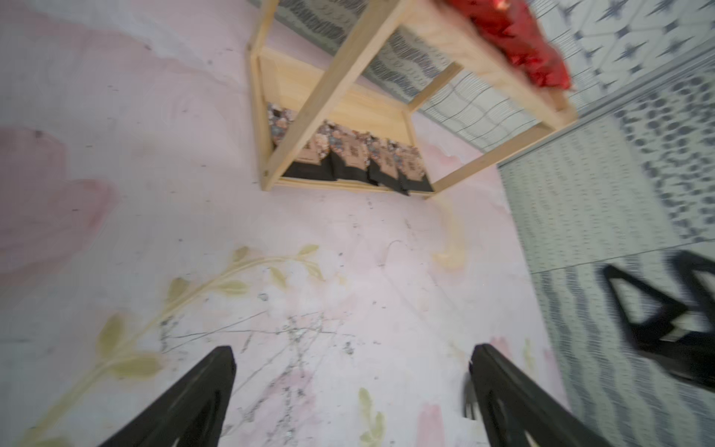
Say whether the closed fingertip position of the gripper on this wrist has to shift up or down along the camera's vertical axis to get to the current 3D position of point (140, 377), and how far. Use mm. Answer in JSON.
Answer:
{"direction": "down", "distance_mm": 56}

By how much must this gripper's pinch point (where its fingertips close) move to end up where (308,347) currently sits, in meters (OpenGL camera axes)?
(-0.045, -0.072, -0.158)

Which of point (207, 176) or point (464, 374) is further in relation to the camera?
point (464, 374)

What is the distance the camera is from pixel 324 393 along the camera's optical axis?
0.814 ft

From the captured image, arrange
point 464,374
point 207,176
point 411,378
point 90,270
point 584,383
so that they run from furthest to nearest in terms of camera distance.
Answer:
point 584,383 > point 464,374 > point 411,378 > point 207,176 > point 90,270

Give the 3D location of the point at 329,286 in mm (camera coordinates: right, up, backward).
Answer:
(-28, -74, -290)

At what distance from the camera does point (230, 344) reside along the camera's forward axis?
0.708 feet

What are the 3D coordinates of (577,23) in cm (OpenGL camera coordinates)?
(40.8, 33.0, -45.3)

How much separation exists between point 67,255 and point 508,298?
65.1cm

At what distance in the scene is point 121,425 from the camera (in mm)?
166

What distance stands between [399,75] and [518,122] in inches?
15.14

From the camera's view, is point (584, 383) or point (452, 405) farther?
point (584, 383)

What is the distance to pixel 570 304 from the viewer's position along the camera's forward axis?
2.055 feet

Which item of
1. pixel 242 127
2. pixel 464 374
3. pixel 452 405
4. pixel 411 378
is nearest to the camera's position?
pixel 242 127

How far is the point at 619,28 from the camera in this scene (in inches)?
18.45

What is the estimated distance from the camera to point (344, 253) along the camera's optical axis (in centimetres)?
31.8

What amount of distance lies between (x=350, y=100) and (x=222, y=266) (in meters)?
0.29

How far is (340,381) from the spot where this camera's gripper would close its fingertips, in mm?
199

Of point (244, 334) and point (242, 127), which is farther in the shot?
point (242, 127)

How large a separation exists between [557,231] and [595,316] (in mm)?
201

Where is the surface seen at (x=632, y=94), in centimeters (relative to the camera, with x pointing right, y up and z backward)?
(65.4, 26.9, -58.5)

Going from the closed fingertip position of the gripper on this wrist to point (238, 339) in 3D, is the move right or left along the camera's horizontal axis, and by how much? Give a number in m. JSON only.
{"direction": "left", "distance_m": 0.100}

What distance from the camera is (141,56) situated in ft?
0.81

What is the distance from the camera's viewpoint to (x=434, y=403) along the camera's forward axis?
32.4 cm

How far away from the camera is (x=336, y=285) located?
29.5 centimetres

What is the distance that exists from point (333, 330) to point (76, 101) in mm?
300

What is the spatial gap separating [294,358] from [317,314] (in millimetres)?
45
